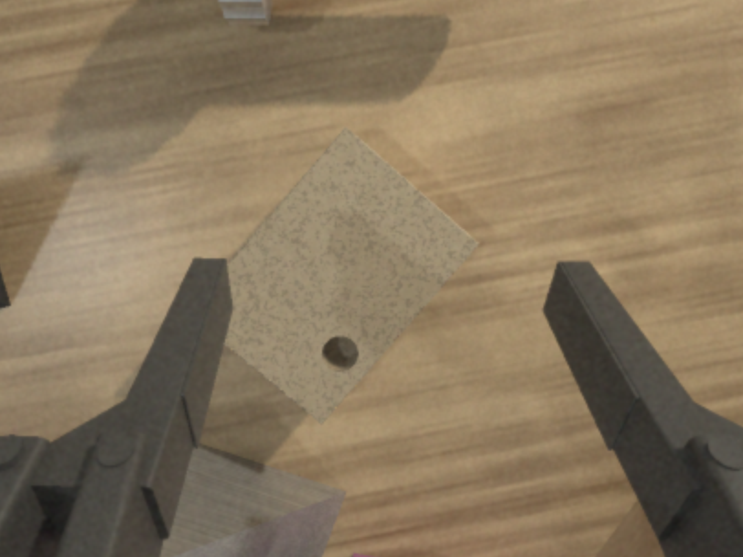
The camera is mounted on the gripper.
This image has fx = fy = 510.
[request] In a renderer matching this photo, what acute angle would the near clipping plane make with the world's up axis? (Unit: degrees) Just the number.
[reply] 79
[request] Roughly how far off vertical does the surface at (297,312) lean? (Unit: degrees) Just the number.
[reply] 90
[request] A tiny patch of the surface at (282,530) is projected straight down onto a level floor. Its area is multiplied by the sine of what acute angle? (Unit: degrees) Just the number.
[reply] 42
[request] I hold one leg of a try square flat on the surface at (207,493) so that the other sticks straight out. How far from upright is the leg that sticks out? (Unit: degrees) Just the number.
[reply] 90
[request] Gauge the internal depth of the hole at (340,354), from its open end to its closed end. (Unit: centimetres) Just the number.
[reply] 1
